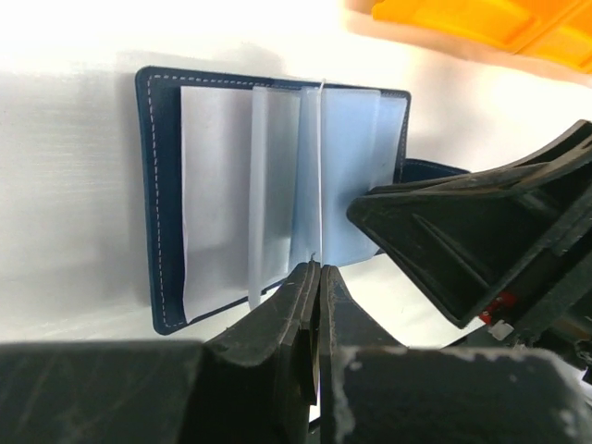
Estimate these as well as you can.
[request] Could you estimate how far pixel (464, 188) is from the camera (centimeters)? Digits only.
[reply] 18.0
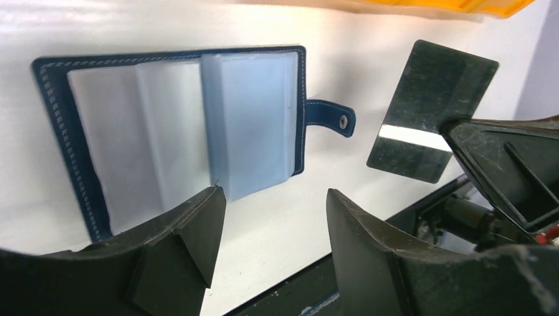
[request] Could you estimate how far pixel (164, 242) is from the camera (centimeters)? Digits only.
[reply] 7.9
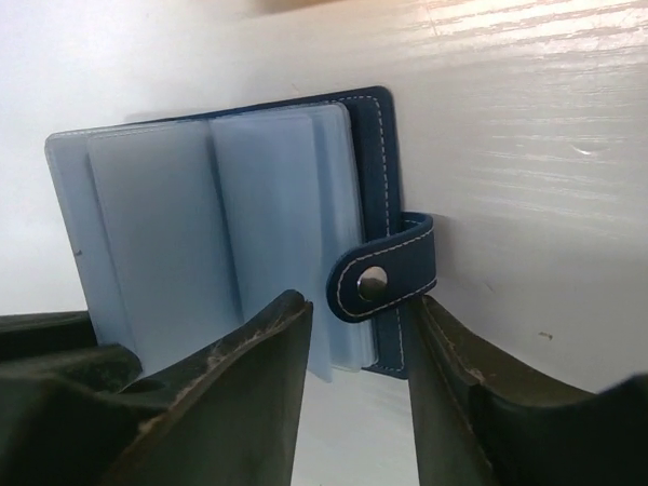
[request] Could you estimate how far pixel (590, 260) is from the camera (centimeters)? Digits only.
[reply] 12.3
